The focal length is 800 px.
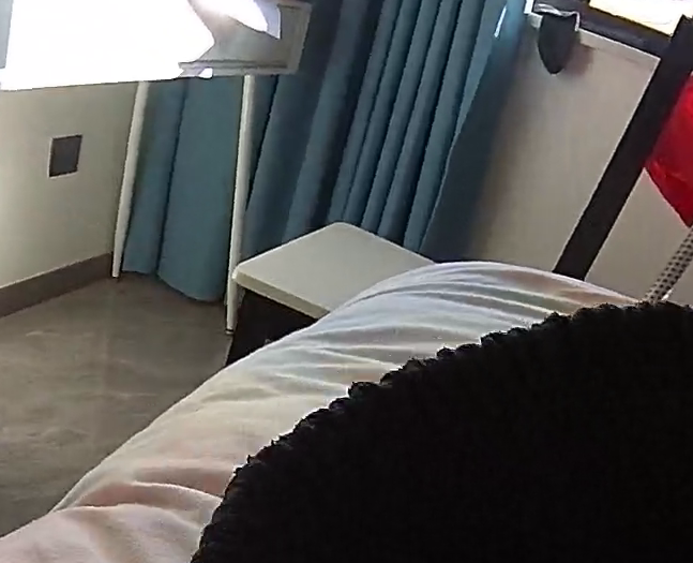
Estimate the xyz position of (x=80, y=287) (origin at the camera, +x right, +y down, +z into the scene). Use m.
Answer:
(-0.653, 0.005, 1.910)

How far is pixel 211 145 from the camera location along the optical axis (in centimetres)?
182.8

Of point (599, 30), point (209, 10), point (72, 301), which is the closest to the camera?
point (209, 10)

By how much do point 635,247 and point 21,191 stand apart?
126.1 cm

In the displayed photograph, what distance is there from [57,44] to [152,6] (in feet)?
0.709

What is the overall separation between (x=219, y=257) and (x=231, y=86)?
412mm

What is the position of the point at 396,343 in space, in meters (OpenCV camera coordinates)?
(0.029, 0.035, 0.463)

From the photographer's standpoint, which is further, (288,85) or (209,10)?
(288,85)

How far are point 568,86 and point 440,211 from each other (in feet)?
1.288

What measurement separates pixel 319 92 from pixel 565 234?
23.89 inches

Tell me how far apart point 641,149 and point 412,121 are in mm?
851

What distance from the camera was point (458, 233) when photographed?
178.0 cm

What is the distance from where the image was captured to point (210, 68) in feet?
4.628

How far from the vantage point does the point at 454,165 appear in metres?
1.661

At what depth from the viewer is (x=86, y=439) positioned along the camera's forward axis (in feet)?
4.554

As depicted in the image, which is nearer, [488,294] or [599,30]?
[488,294]

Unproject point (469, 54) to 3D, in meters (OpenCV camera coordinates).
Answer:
(0.257, -0.467, 1.580)

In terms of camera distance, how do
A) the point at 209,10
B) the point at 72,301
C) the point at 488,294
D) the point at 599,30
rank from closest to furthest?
the point at 488,294, the point at 209,10, the point at 599,30, the point at 72,301

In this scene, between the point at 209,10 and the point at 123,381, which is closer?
the point at 209,10

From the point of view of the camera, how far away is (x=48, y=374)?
1.544m

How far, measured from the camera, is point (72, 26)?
1055 mm

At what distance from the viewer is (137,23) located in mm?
1189

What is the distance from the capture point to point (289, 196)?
1.825m
